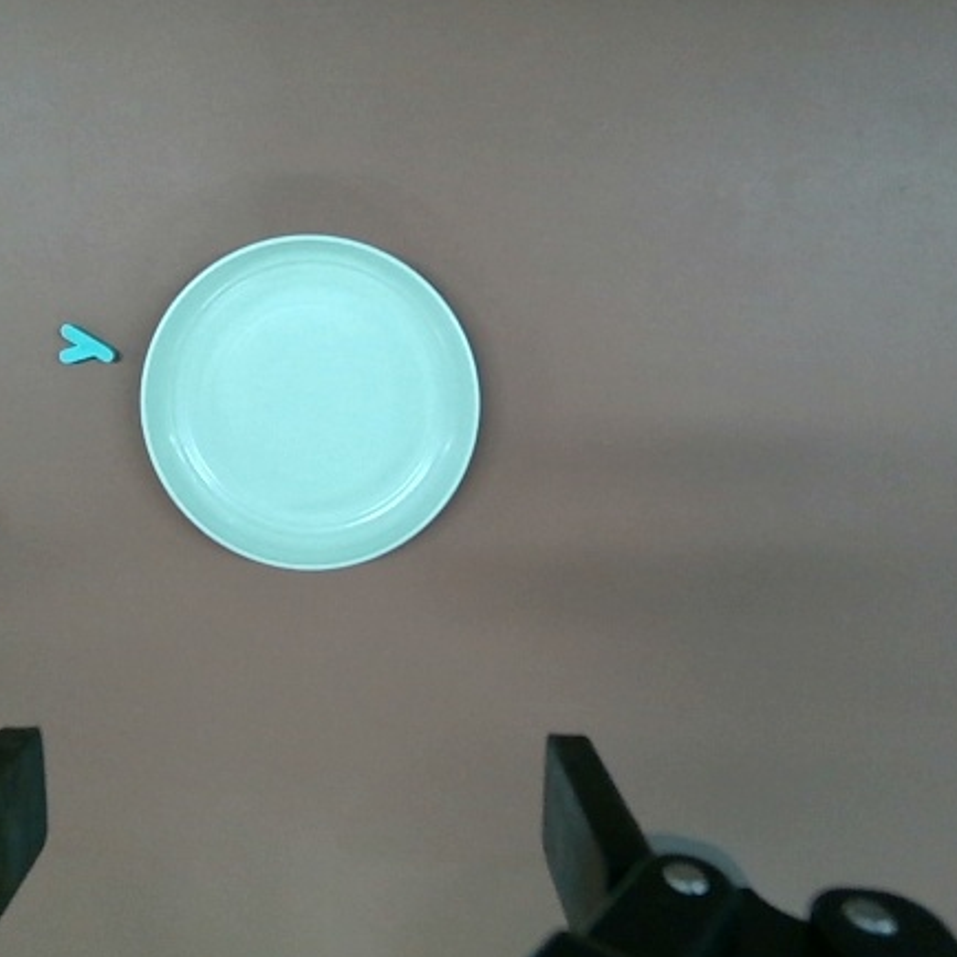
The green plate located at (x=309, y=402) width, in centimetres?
20.1 centimetres.

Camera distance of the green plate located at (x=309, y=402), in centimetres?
52.0 centimetres.

